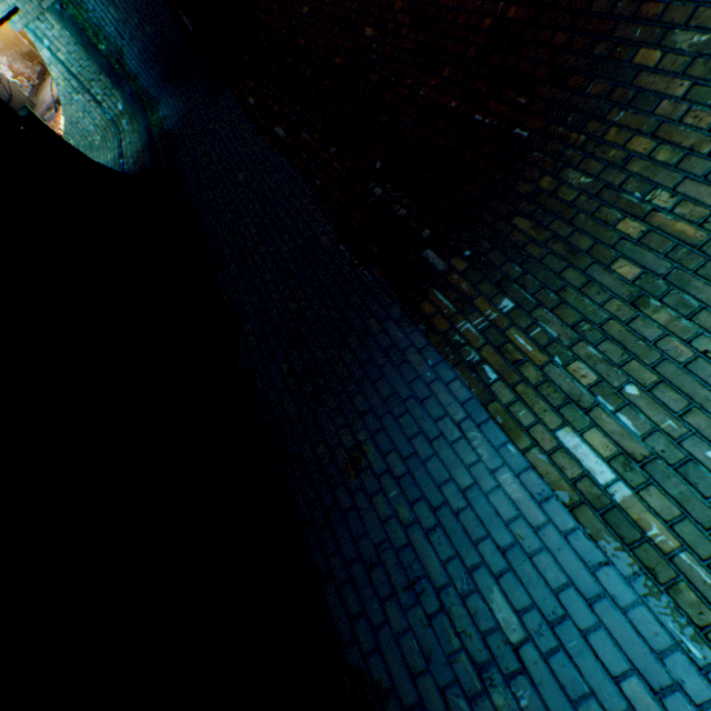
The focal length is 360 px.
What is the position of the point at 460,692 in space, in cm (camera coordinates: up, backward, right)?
(-145, -153, 45)

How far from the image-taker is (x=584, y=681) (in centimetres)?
140

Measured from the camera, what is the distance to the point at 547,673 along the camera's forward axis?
145 centimetres

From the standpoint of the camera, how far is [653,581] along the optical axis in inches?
56.7

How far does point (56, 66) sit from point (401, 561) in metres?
10.8

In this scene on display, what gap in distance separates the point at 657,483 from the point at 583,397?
18.3 inches

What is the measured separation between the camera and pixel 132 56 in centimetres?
753

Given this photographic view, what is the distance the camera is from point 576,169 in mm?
2236

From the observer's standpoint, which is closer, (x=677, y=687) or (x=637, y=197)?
(x=677, y=687)

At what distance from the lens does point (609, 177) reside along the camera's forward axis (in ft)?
6.88

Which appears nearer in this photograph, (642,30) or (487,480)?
(487,480)

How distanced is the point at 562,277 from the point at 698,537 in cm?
139

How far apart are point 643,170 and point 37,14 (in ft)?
33.6

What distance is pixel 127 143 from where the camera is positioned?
23.7ft

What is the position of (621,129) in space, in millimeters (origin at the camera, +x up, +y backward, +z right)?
(1323, -2080, 1557)

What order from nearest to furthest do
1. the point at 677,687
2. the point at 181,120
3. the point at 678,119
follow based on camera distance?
the point at 677,687 → the point at 678,119 → the point at 181,120

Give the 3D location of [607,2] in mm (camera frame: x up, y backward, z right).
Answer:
(2118, -2135, 1511)

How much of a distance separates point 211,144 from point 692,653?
6912 millimetres

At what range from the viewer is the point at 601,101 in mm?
2170

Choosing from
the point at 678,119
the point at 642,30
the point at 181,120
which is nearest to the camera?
the point at 678,119

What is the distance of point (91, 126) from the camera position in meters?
7.91

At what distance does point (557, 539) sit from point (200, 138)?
6927 mm

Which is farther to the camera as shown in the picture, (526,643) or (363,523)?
(363,523)
